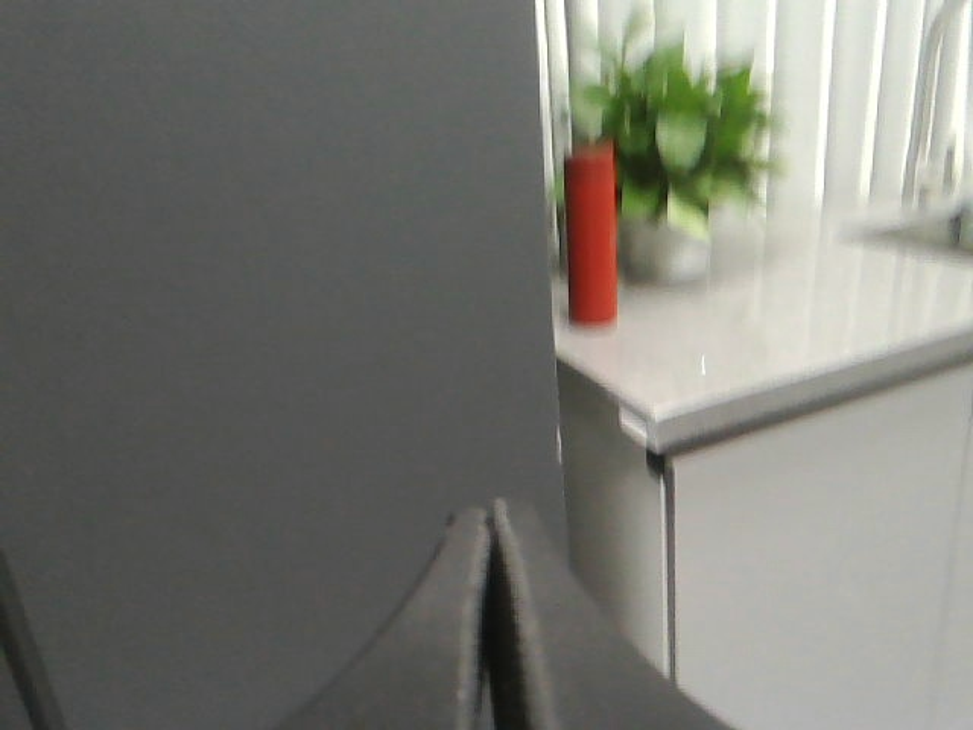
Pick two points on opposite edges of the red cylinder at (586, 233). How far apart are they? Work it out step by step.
Real size ≈ 6.6 cm
Edge pixels: (568, 234), (616, 233)
Size in the image = sqrt((616 - 568)^2 + (234 - 233)^2) = 48 px
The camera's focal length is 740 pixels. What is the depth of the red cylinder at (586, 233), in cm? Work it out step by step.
Depth = focal length * real size / size in the image = 740 * 6.6 / 48 = 101.8 cm
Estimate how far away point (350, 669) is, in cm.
7.1
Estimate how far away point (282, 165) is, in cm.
49.5
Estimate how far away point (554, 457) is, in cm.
65.3
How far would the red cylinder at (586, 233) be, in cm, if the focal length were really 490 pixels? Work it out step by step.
Depth = focal length * real size / size in the image = 490 * 6.6 / 48 = 67.4 cm
